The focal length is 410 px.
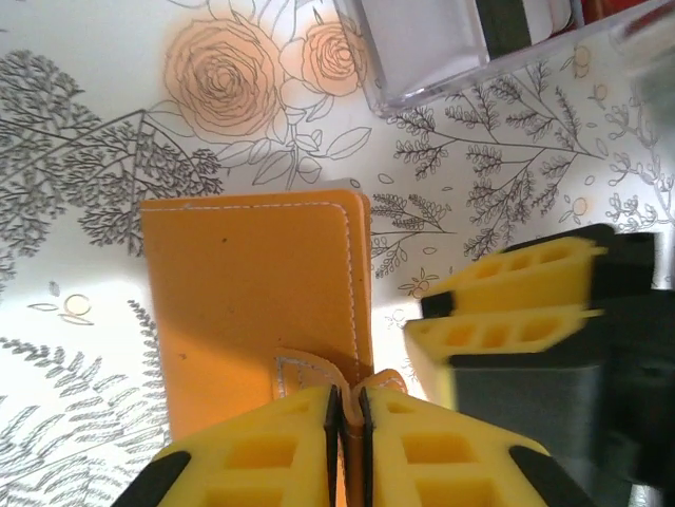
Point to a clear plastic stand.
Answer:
(443,53)

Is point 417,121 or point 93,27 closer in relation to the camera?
point 93,27

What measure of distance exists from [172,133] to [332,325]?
0.289 feet

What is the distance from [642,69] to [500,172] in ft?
0.322

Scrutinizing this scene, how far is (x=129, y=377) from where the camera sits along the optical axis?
14.5 centimetres

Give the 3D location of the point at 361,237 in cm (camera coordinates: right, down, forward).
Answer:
(0.5, -0.4, 9.3)

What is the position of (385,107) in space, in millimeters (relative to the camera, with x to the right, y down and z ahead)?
(17, -57, 161)

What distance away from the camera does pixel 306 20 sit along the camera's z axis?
14.6cm

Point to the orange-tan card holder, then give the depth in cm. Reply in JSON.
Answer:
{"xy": [248, 295], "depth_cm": 11.4}

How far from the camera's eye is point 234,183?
5.77 inches

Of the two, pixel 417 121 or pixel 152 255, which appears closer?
pixel 152 255

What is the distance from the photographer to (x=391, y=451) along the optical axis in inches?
2.42

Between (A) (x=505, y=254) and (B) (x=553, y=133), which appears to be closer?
(A) (x=505, y=254)

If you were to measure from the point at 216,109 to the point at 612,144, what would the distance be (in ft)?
0.619

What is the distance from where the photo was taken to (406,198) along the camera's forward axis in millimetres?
170

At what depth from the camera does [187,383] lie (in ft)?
0.450

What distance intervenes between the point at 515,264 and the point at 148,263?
126 millimetres

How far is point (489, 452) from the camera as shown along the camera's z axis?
61 millimetres

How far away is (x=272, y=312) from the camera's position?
0.110 metres
